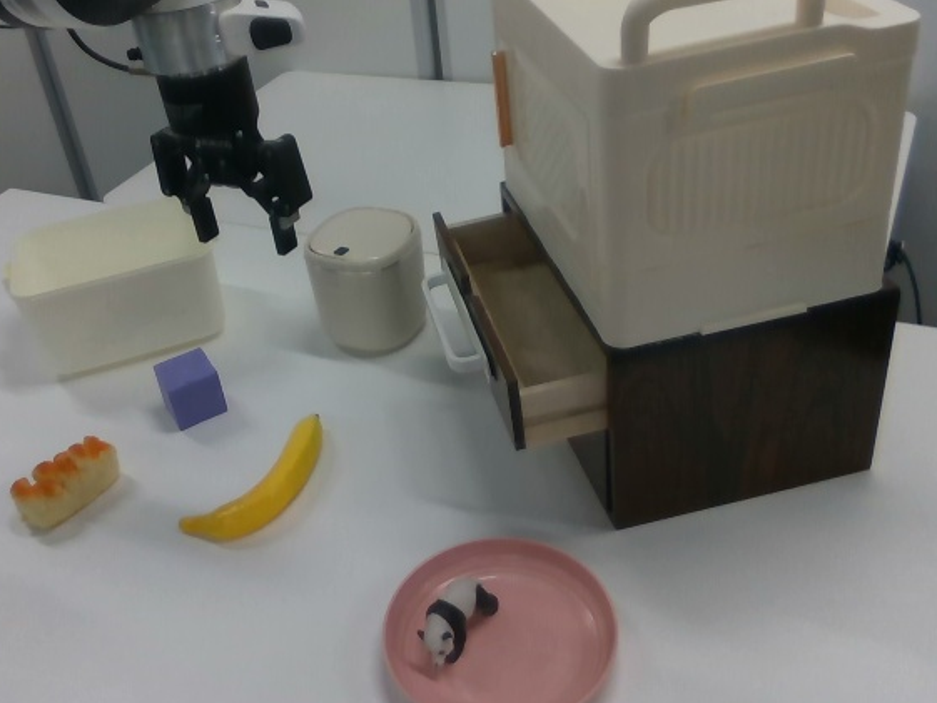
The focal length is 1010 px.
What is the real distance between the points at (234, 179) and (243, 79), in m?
0.08
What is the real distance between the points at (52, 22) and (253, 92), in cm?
17.3
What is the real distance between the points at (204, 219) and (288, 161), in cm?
12.9
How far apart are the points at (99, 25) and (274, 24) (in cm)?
14.2
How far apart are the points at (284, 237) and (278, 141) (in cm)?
8.7
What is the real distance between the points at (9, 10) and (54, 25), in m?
0.03
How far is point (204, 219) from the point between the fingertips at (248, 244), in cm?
4.8
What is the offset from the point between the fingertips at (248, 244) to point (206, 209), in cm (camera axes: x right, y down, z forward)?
-3.9, -3.2, 1.2
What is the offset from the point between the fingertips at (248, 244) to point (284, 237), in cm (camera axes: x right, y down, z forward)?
3.7, -0.3, -3.9
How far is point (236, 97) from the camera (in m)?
0.81
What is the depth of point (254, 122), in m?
0.83
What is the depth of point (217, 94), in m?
0.80
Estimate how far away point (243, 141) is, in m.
0.82
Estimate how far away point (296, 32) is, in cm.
79.5
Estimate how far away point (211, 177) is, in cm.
86.4
